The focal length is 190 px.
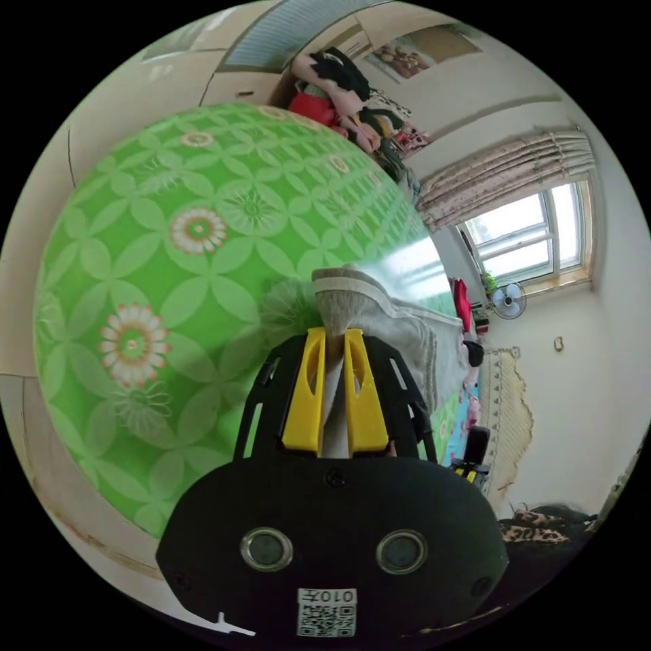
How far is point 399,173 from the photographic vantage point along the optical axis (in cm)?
144.9

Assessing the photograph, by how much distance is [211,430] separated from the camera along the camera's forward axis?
0.147 m

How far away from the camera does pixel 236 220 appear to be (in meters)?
0.196

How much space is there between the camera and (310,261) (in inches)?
10.26

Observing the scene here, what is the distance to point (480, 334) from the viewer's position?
9.653 ft

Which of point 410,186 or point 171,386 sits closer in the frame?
point 171,386

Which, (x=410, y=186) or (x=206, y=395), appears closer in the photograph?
(x=206, y=395)

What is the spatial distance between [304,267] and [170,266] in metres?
0.166

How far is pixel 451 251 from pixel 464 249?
0.681 feet

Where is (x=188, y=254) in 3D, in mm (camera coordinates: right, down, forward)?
(-148, -83, 157)

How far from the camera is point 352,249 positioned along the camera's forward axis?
33.2 cm

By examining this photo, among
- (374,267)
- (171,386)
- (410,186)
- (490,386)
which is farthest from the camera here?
(490,386)

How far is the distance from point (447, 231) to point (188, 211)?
2.857 m

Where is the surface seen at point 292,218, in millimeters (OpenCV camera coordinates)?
(-55, -174, 254)

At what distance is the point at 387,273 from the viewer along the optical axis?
398 millimetres

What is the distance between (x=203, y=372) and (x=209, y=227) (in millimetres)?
161

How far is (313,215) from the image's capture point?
11.16 inches

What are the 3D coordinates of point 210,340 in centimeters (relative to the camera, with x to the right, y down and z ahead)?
(-11.4, 0.6, 16.3)

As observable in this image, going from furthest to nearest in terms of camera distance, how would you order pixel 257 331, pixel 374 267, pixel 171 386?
pixel 374 267
pixel 257 331
pixel 171 386

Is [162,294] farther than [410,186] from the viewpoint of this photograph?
No

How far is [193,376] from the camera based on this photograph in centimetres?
14.7

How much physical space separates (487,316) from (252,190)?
4220mm

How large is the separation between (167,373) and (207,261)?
12.0 cm
